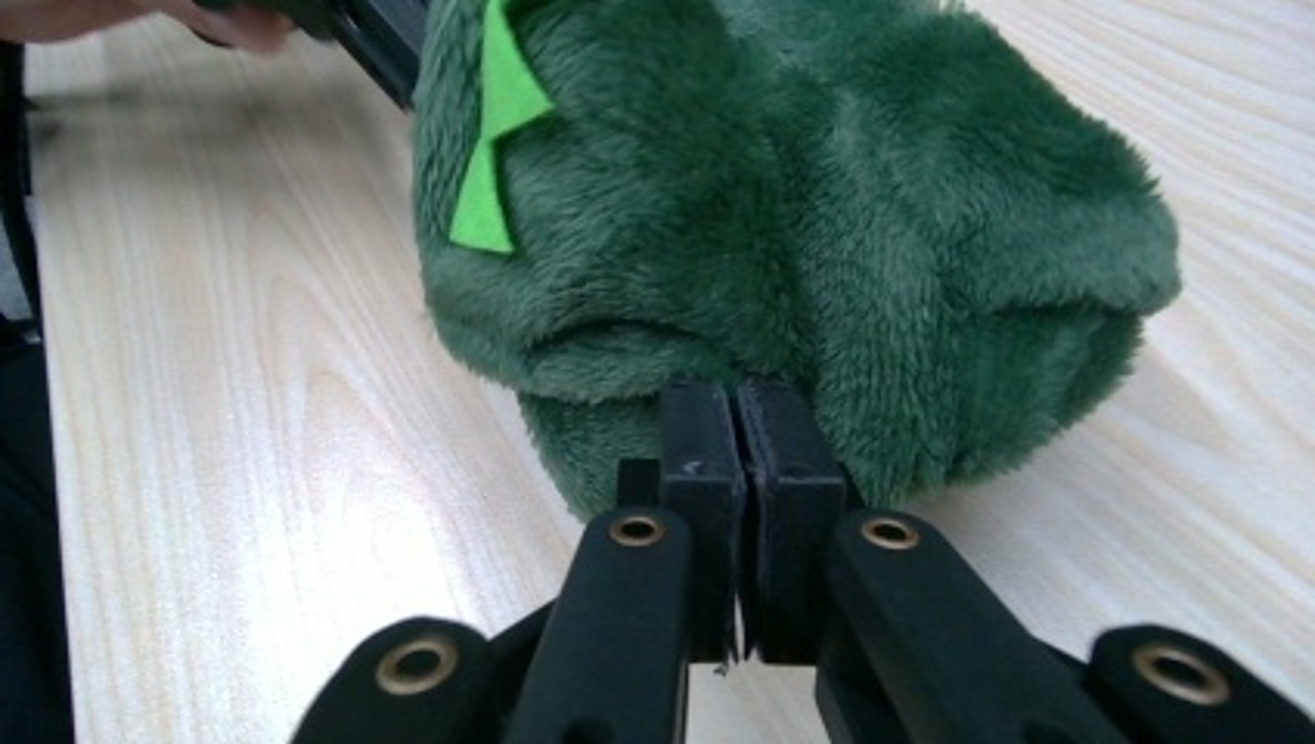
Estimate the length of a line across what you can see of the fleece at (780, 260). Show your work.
Actual span ~ 12.6 cm
Endpoints: (420, 260), (1176, 260)
Apparent span = 1176 - 420 = 756 px
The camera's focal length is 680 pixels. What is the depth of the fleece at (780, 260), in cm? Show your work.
Depth = focal length * actual span / apparent span = 680 * 12.6 / 756 = 11.3 cm
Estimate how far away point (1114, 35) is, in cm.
22.7
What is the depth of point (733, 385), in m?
0.099
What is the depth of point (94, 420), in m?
0.187
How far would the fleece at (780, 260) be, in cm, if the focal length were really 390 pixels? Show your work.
Depth = focal length * actual span / apparent span = 390 * 12.6 / 756 = 6.5 cm
